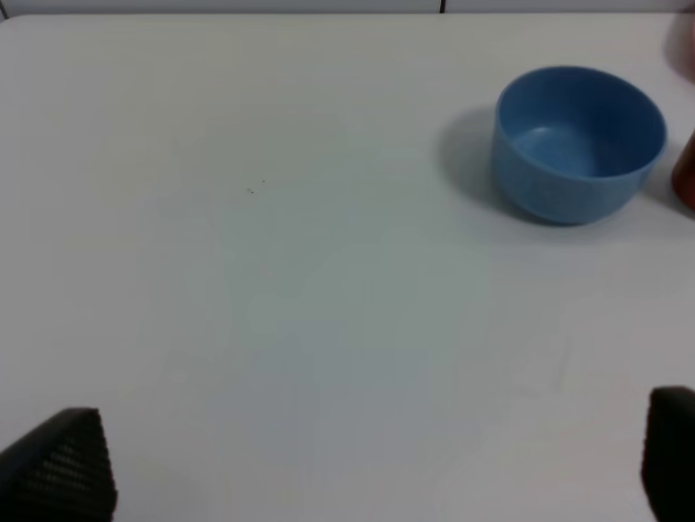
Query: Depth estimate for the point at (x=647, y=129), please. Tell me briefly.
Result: The depth is 0.458 m.
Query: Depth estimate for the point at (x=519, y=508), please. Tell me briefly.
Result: The depth is 0.337 m.
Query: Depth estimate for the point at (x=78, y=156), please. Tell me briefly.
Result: The depth is 0.497 m.
